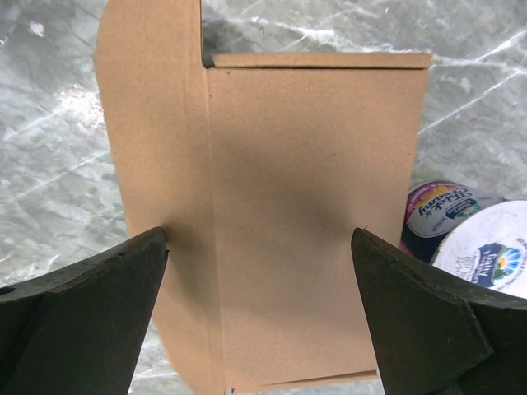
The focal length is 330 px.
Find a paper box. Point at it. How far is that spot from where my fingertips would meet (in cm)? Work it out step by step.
Where the fingertips would meet: pixel (257, 235), depth ≈ 14.9 cm
Paper box: pixel (260, 155), depth ≈ 13.1 cm
Forward = object depth - fingertip depth = 13.1 - 14.9 = -1.8 cm
Right of the fingertips ≈ 0.2 cm
Down from the fingertips ≈ -3.4 cm
Distance = √(forward² + right² + down²) = √((-1.8)² + 0.2² + (-3.4)²) = 3.9 cm
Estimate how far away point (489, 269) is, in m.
0.16
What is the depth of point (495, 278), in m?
0.16
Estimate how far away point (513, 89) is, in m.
0.19
